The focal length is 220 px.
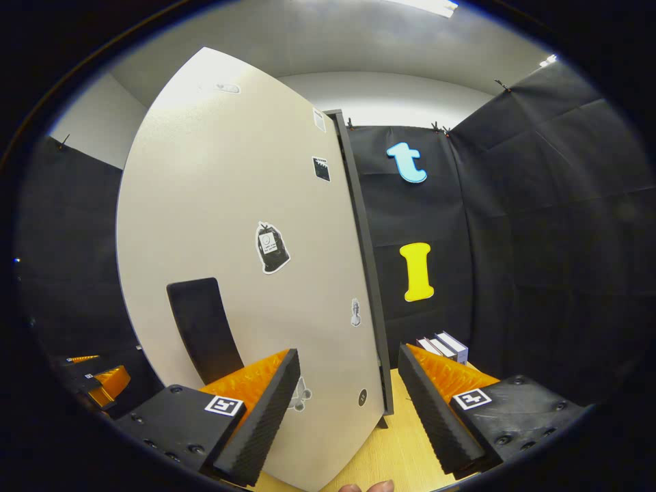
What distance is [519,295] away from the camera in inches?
26.60

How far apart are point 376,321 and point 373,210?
756 mm

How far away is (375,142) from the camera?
3.544 ft

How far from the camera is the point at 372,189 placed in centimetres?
104.7

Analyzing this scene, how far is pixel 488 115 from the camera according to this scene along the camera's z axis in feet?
2.148

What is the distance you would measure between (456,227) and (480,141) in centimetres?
57.2

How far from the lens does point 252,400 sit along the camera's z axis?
0.071m

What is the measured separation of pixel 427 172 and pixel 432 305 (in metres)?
0.827

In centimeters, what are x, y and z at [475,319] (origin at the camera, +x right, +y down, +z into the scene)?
(82.1, 46.4, 95.2)

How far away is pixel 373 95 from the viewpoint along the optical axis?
118.3 centimetres

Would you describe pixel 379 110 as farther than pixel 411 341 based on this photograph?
Yes

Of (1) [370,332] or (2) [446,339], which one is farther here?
(2) [446,339]

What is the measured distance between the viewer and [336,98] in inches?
45.58

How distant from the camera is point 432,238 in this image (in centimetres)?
103.5

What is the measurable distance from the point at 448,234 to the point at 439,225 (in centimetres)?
7.5

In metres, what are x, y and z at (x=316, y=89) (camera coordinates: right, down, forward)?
(-0.107, -1.255, 1.170)

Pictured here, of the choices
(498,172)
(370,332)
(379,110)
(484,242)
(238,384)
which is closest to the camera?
(238,384)

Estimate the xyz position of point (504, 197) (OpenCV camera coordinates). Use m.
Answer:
(0.815, -0.268, 0.748)

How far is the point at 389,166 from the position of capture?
106.4 cm

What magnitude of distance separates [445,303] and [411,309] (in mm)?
206

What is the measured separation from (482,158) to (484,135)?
146 millimetres

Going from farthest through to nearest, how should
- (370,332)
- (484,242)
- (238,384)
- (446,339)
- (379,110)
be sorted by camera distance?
(379,110) → (484,242) → (446,339) → (370,332) → (238,384)

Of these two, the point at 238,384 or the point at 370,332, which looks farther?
the point at 370,332
